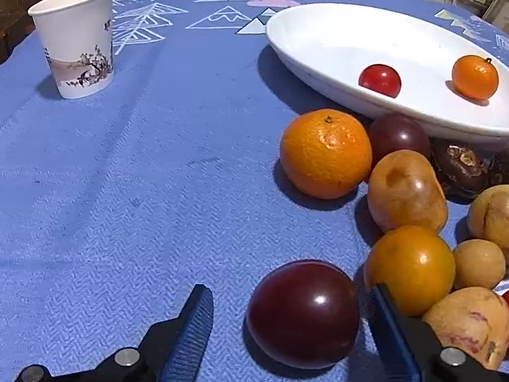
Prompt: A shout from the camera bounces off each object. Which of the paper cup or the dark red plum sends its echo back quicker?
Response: The dark red plum

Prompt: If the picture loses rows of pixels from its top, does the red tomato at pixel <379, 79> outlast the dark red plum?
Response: No

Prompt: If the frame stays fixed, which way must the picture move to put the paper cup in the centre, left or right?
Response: Right

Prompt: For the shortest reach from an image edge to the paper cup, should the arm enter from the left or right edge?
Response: Left

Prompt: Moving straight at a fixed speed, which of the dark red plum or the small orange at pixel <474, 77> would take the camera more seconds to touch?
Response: The small orange

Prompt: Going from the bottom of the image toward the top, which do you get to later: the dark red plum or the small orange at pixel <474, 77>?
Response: The small orange

